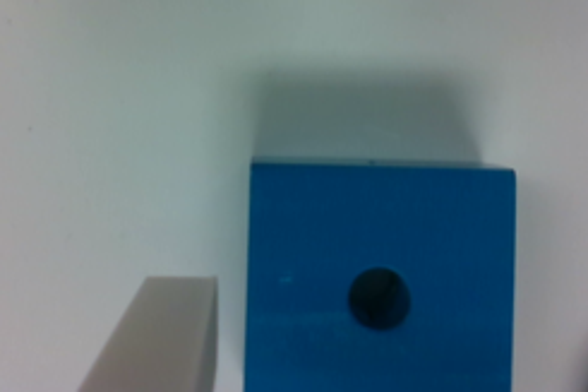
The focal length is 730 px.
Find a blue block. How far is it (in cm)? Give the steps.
Location: (438, 227)
Endpoints: (247, 277), (511, 281)
Apparent span = √((511 − 247)² + (281 − 277)²) = 264 px
Physical span ≈ 6.9 cm
Depth = focal length × physical span / apparent span = 730 × 6.9 / 264 = 19.1 cm
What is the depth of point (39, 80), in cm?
22.2
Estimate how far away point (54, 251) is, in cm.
22.2
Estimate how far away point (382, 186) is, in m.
0.19
